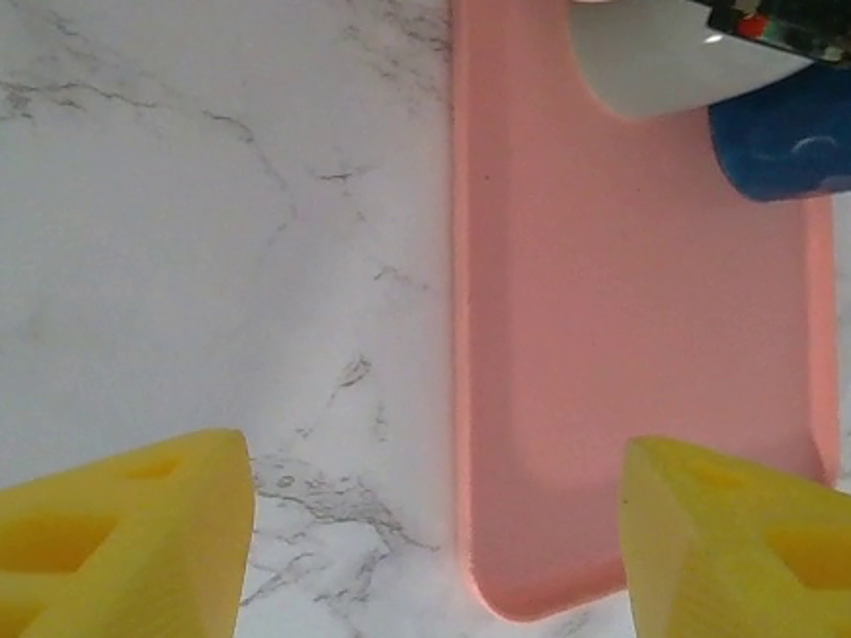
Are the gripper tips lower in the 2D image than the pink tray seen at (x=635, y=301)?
yes
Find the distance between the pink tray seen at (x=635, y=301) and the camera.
360 mm
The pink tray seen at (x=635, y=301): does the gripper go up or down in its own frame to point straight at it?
down
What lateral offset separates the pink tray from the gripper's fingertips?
91 mm right
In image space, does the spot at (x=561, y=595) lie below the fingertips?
yes
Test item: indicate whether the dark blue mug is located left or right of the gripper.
right
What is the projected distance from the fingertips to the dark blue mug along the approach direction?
272 mm
